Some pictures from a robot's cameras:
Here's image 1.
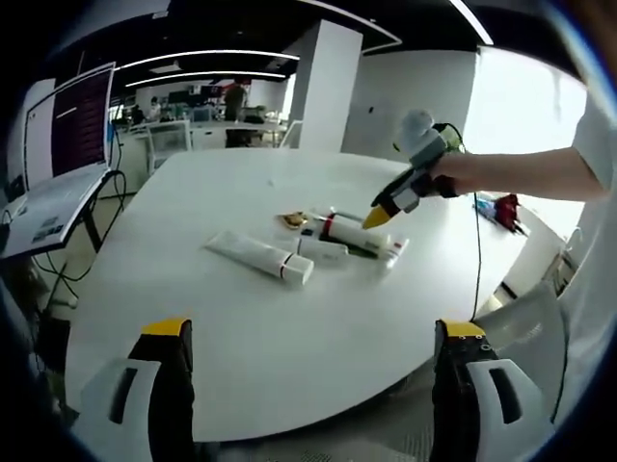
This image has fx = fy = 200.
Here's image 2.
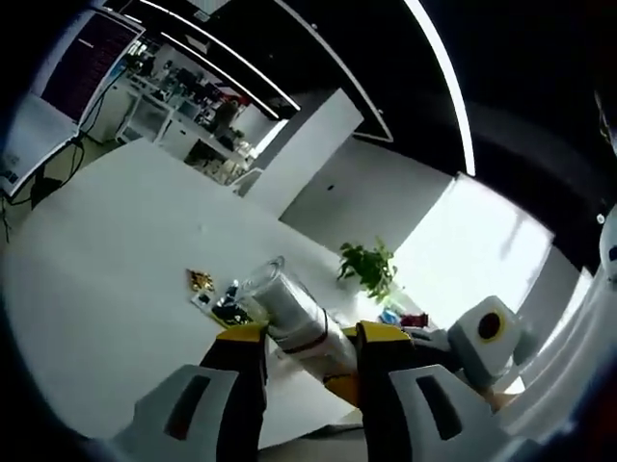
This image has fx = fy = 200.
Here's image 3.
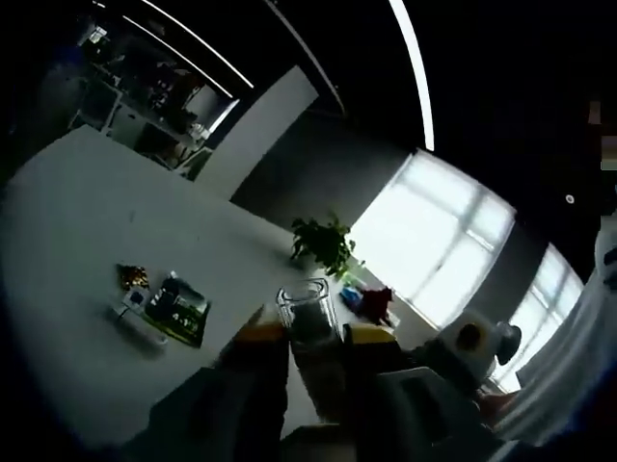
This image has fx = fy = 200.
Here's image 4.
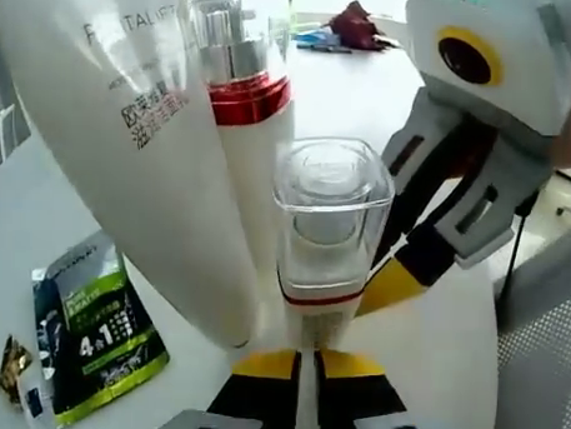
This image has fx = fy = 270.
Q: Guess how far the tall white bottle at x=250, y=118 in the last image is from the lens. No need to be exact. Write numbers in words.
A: Three inches
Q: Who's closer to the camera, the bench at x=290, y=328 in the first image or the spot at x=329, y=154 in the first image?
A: The bench at x=290, y=328 in the first image
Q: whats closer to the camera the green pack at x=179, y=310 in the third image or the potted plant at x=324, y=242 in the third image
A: The green pack
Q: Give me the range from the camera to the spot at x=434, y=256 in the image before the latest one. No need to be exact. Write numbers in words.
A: Eighty-four inches
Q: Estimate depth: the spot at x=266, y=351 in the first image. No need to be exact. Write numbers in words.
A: Eight inches
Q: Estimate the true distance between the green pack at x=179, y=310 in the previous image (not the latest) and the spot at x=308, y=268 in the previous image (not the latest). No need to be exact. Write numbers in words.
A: Thirty-three inches
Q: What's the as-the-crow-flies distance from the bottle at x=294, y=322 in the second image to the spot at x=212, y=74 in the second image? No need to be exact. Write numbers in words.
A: Two hundred forty inches
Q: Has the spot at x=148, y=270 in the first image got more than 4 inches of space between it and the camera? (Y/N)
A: Y
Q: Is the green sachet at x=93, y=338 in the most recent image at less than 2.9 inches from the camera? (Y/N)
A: N
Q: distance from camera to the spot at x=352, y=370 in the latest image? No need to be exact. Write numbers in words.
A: Three inches
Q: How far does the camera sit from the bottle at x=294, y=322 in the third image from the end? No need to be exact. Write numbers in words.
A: Three inches
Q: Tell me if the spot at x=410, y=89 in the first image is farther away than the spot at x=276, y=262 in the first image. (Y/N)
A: Y
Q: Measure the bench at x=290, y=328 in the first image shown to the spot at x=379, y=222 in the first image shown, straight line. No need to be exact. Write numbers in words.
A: Eight inches
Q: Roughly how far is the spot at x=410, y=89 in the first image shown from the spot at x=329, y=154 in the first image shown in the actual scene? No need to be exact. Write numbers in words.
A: Ninety-six inches
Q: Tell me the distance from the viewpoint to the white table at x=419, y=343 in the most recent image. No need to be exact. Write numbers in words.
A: Five inches
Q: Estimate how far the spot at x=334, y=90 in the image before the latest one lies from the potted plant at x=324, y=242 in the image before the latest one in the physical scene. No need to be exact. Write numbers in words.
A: One hundred nine inches
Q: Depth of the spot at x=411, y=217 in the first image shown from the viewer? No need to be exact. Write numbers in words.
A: Twenty-three inches
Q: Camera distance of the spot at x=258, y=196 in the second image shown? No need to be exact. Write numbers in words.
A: One hundred seventeen inches
